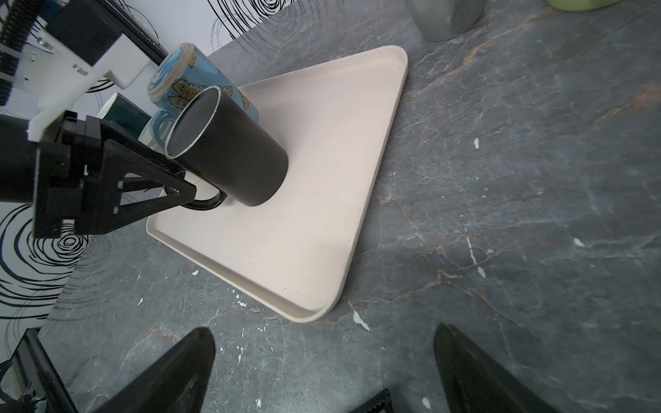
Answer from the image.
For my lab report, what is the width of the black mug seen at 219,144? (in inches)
It's about 2.9 in across.
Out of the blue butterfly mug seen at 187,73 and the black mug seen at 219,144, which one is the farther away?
Farther: the blue butterfly mug
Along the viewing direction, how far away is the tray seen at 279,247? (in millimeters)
Looks like 230 mm.
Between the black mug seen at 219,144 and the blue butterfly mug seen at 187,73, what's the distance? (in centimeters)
roughly 12.2 cm
